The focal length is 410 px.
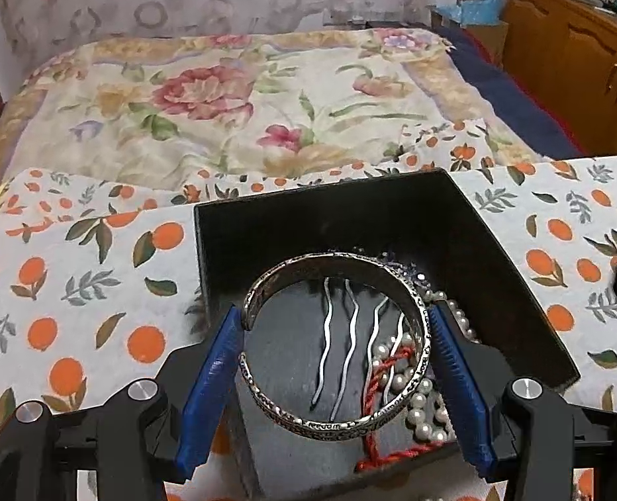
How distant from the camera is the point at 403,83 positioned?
97.9cm

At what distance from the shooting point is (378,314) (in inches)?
8.00

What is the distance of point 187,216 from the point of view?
25.4cm

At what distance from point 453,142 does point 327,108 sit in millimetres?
347

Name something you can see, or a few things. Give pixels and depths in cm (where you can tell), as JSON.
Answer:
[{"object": "silver bangle", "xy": [337, 344]}, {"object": "black box", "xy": [482, 248], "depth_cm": 18.0}]

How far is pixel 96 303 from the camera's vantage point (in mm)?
209

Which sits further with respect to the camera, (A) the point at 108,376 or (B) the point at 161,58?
(B) the point at 161,58

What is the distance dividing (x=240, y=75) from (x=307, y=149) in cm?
38.5

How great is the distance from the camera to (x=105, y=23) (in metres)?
1.54

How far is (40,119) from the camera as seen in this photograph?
75.9 centimetres

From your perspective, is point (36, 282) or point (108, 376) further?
point (36, 282)

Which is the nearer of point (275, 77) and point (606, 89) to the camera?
point (275, 77)

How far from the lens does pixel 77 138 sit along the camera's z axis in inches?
29.52

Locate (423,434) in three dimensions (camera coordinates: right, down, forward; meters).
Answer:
(0.050, 0.083, 0.164)

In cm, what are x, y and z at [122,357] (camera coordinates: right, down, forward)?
(-9.6, 5.6, 18.9)

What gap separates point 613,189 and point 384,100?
0.70m

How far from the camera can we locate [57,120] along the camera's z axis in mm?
774

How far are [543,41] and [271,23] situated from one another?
4.174 ft
